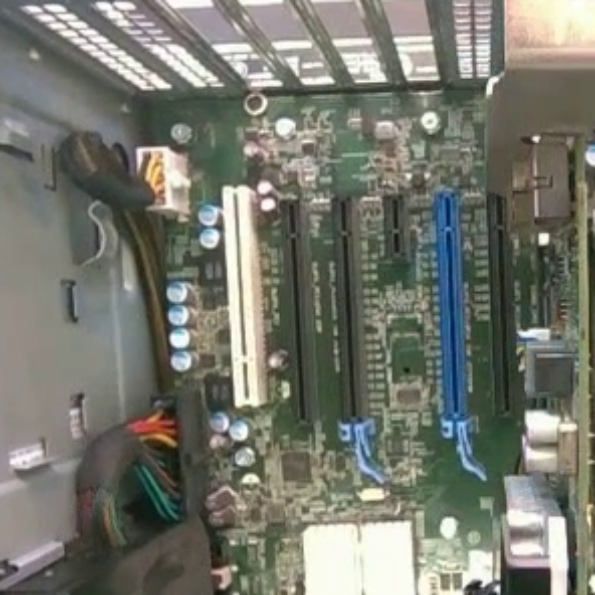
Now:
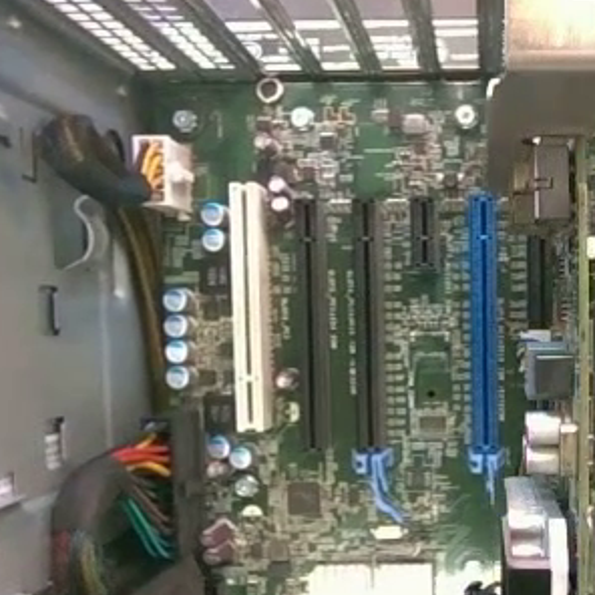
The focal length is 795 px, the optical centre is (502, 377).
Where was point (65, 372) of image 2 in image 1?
[84, 355]
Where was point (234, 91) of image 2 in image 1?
[224, 106]
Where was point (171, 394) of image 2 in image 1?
[176, 376]
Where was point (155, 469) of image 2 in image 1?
[164, 440]
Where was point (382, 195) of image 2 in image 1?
[358, 195]
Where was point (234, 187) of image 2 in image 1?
[226, 191]
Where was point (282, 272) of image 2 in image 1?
[271, 265]
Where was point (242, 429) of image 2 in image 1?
[239, 404]
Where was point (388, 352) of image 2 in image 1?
[368, 334]
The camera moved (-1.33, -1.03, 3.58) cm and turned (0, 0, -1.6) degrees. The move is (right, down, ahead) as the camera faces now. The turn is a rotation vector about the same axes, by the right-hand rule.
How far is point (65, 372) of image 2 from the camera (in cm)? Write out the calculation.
Match in image 1: (84, 355)
Lens distortion: small
With the camera's turn undone = (84, 355) rotated by (0, 0, 1.6) degrees = (85, 343)
Parallax in y = 343 - 372 = -29 px
Pixels from centre = 343 - 377 = -34 px
Depth = (focal length · move down - pixels from centre · move ahead) / parallax = (795 · (-1.03) - (-34) · 3.58) / (-29) = (-818.85 - (-121.72)) / (-29) = -697.13 / (-29) = 24.0 cm
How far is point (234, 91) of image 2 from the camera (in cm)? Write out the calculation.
Match in image 1: (224, 106)
Lens distortion: small
With the camera's turn undone = (224, 106) rotated by (0, 0, 1.6) degrees = (232, 98)
Parallax in y = 98 - 91 = 7 px, too small to triangulate
Estimated depth ≈ 28.1 cm
